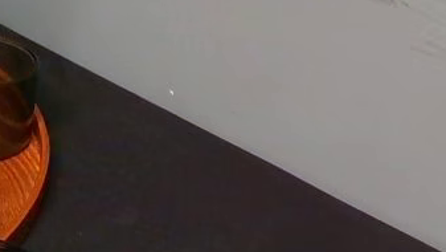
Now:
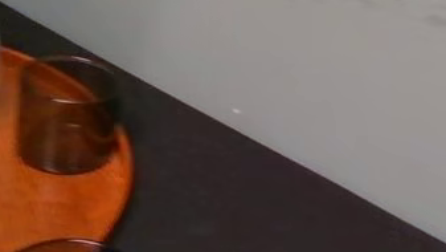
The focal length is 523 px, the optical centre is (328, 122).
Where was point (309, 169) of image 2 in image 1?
[247, 152]
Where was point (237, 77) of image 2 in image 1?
[170, 56]
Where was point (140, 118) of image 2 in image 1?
[64, 101]
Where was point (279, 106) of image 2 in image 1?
[216, 87]
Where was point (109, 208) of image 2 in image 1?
[24, 200]
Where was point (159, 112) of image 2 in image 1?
[85, 93]
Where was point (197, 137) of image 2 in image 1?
[127, 120]
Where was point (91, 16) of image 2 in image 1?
out of view
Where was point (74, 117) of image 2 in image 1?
out of view
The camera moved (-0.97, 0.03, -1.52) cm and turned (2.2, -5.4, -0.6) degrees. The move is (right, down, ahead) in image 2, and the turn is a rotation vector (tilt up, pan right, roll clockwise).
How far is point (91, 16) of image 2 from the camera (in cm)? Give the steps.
In image 1: out of view, so can't triangulate
Depth by eye ~ 53.0 cm
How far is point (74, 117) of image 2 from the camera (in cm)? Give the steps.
In image 1: out of view, so can't triangulate
Depth by eye ~ 33.4 cm
